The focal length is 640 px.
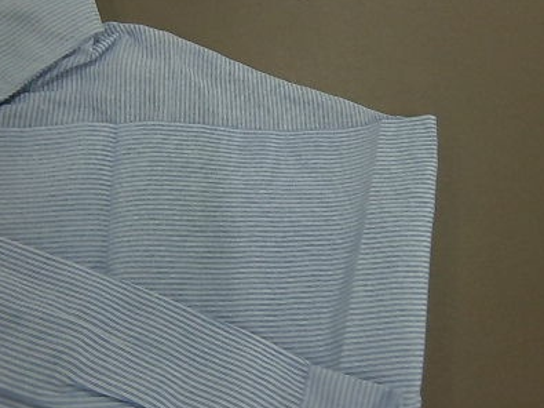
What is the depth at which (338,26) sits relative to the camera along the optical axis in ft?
1.275

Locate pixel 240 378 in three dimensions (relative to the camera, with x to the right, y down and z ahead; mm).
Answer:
(-15, 80, 299)

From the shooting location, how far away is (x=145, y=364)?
0.962ft

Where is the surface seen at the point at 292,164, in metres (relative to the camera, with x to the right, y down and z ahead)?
(0.011, -0.021, 0.346)

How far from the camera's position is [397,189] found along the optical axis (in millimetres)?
341

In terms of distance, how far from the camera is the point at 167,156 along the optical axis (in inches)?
13.26

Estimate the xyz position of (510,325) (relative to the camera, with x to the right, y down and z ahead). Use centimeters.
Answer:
(12.2, 6.2, 33.2)

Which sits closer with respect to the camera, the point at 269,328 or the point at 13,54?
the point at 269,328

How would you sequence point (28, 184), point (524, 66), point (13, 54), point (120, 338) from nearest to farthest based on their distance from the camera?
1. point (120, 338)
2. point (28, 184)
3. point (13, 54)
4. point (524, 66)

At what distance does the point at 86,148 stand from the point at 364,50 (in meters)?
0.174

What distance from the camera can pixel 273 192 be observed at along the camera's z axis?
0.337 metres

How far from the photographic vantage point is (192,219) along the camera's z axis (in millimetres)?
326

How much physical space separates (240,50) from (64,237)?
0.147 m

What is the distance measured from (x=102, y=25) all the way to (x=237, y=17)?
0.259 feet

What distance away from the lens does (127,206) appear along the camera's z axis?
0.323 metres

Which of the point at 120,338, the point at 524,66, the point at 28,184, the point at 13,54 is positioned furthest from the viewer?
the point at 524,66

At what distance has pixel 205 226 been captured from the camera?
326 millimetres

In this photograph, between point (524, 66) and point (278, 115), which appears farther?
point (524, 66)

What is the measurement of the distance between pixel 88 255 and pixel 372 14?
0.225 m

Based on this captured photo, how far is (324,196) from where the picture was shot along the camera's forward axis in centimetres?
34.0

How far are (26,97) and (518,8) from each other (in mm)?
312

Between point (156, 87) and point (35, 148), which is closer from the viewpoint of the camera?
point (35, 148)

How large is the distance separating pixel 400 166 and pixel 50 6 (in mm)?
213
